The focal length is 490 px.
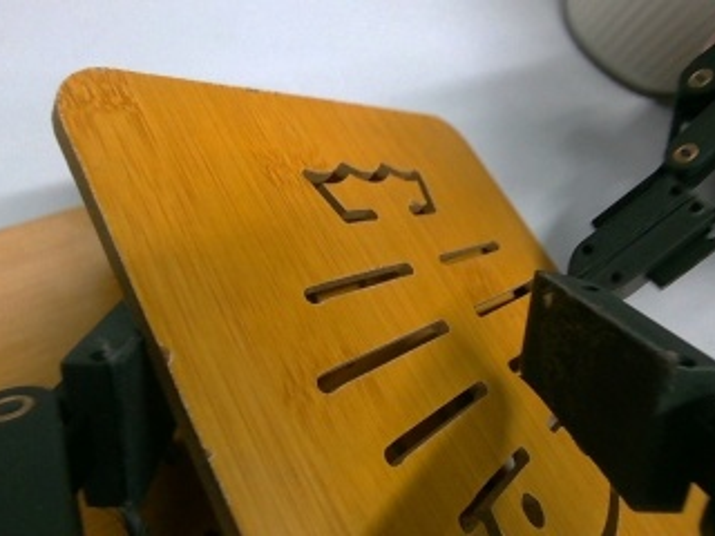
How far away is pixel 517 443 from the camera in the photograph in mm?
92

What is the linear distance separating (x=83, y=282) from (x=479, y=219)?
4.05 inches

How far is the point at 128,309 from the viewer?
7.0 cm

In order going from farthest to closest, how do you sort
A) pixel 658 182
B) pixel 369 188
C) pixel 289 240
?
pixel 658 182, pixel 369 188, pixel 289 240

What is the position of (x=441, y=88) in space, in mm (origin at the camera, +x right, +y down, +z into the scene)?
(33, -72, 197)

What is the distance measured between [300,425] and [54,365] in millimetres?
60

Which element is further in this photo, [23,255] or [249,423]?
[23,255]

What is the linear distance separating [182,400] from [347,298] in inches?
1.37

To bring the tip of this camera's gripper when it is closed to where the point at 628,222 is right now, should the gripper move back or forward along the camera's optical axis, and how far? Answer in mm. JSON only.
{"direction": "forward", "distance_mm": 31}

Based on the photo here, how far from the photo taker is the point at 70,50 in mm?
142

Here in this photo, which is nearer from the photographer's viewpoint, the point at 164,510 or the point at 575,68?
the point at 164,510

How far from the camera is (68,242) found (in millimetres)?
105

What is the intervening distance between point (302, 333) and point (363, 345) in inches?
0.46

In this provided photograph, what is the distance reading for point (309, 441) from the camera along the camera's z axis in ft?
0.218

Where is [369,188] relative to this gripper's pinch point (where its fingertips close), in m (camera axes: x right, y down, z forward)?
(0.002, -0.025, -0.007)

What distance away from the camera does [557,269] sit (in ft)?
0.528

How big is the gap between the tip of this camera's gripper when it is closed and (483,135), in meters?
0.110

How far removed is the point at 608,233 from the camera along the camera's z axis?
0.483 feet

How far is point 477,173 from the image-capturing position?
0.533ft

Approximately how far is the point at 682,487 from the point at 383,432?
4.1 cm

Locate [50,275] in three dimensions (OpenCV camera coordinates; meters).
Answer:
(-0.067, 0.002, 0.100)

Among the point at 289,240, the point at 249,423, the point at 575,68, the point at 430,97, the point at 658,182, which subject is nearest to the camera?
the point at 249,423

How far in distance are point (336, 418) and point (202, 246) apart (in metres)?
0.033

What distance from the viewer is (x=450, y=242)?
4.66 inches

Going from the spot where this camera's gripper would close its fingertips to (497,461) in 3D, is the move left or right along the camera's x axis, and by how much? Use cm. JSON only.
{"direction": "right", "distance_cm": 2.4}

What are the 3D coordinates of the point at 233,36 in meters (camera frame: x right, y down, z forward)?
(-0.044, -0.082, 0.169)
